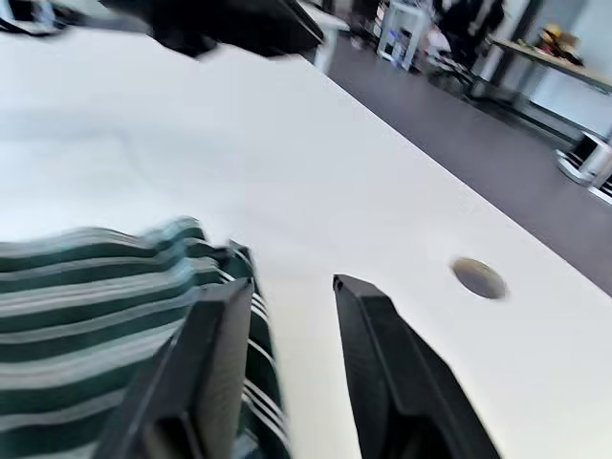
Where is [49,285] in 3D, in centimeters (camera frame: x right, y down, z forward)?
(-15.8, 2.3, 17.9)

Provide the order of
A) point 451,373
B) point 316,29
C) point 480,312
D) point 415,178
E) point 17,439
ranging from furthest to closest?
1. point 415,178
2. point 480,312
3. point 316,29
4. point 17,439
5. point 451,373

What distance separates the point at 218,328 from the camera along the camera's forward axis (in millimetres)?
67

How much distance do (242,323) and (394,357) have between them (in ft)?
0.138

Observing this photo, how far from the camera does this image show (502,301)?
26.6 centimetres

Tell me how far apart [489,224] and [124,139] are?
0.433 meters

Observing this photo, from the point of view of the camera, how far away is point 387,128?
20.03 inches

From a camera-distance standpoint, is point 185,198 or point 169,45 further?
point 185,198

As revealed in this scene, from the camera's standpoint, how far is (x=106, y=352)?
160mm

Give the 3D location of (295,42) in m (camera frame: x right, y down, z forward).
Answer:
(-0.005, -0.121, 0.171)

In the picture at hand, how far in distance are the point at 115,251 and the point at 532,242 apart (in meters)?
0.417

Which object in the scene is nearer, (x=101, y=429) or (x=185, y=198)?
(x=101, y=429)

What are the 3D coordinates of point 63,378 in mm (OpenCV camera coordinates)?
(-124, 67, 148)

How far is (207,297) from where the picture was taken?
78 mm

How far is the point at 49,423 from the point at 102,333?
47 millimetres

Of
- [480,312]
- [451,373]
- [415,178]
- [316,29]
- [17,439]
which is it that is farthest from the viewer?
[415,178]

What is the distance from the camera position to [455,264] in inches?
11.38

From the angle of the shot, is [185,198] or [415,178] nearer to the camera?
[185,198]

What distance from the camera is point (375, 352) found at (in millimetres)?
64

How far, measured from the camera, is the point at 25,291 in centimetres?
17.4

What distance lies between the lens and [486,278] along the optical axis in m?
0.283

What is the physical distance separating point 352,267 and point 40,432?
221 mm

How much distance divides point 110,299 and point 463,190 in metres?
0.415
